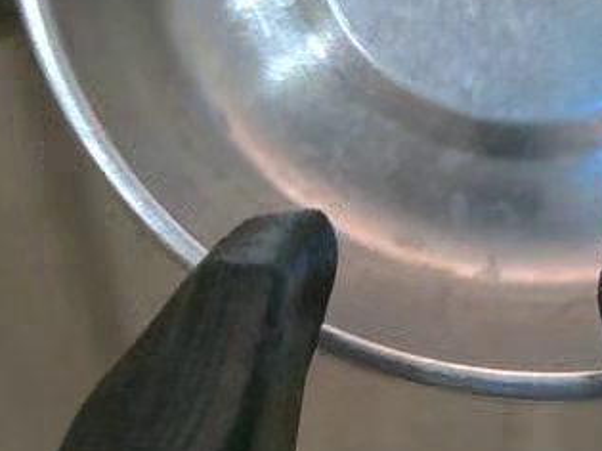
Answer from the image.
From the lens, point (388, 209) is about 15.4 centimeters away.
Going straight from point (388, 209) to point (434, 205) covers 0.9 centimeters.
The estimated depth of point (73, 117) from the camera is 13.6 centimeters.
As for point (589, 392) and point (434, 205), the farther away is point (434, 205).
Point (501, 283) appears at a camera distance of 14.2 centimeters.
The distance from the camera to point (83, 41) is 14.3 centimeters.
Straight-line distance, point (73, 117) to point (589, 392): 9.4 centimeters.
